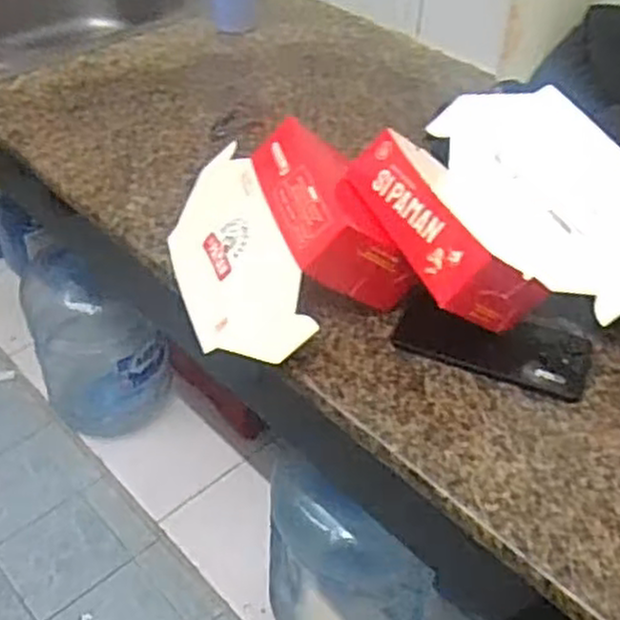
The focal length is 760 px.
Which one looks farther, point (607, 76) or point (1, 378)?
point (1, 378)

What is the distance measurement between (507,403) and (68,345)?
3.670 ft

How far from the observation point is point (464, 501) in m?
0.573

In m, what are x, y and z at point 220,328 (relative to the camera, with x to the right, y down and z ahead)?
(-0.080, 0.017, 0.680)

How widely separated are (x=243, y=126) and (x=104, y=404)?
2.569 feet

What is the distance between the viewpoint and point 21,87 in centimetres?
103.7

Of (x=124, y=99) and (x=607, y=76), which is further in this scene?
(x=124, y=99)

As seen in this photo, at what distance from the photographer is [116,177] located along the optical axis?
880 millimetres

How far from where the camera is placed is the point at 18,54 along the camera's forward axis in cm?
111.1

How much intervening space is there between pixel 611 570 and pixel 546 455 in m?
0.101

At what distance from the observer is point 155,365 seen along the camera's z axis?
154.2 centimetres

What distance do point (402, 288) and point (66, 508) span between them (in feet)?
3.619

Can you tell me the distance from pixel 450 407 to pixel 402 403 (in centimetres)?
4.1

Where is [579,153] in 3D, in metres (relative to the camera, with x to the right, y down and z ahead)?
(0.248, -0.144, 0.705)

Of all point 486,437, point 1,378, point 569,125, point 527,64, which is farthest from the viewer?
point 1,378

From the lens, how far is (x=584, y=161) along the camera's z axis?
2.296 feet

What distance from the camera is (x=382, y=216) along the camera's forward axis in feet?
2.199

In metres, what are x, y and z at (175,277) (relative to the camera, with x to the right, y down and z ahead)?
(-0.135, -0.033, 0.755)

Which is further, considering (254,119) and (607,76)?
(254,119)

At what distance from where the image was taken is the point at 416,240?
0.635 metres

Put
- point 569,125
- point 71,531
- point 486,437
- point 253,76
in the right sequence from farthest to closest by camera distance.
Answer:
point 71,531
point 253,76
point 569,125
point 486,437

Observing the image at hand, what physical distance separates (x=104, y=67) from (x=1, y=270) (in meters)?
1.004

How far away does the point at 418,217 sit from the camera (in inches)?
24.94
